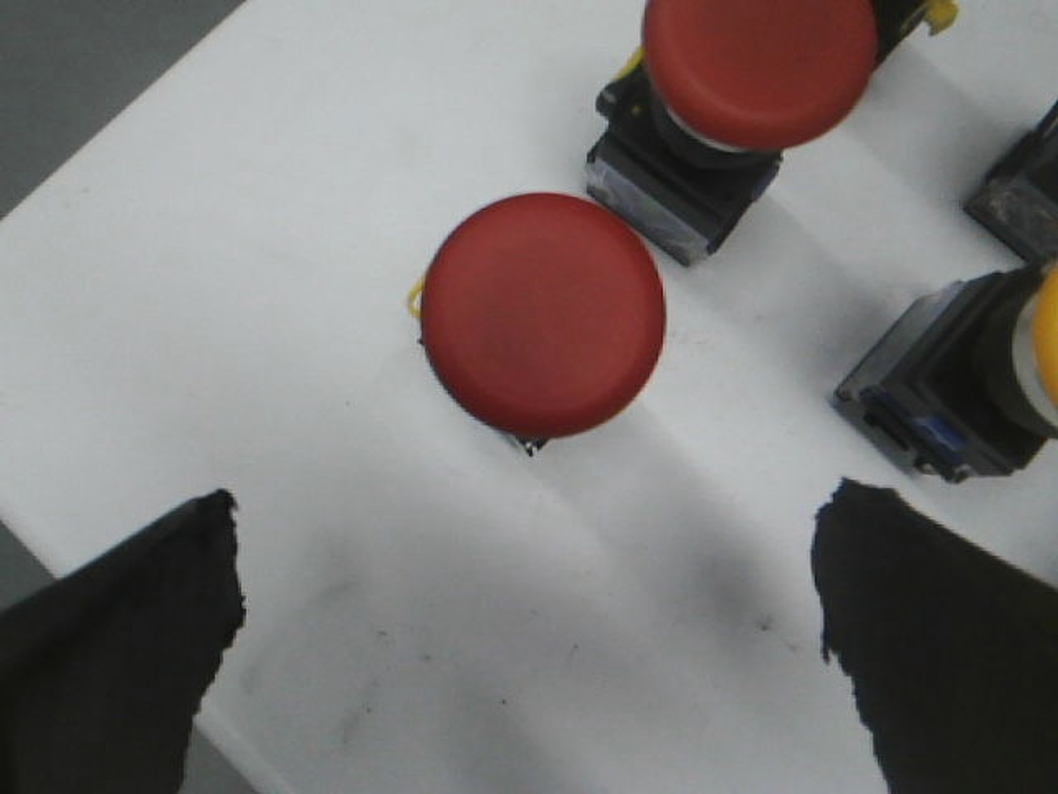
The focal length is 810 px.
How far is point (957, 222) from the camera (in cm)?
20.5
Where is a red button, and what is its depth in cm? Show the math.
Location: (541, 293)
Edge pixels: (543, 194), (543, 437)
Apparent size = 437 - 194 = 243 px
True size: about 3.8 cm
Distance = focal length * true size / apparent size = 810 * 3.8 / 243 = 12.7 cm
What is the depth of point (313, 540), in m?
0.19
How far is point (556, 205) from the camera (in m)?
0.13
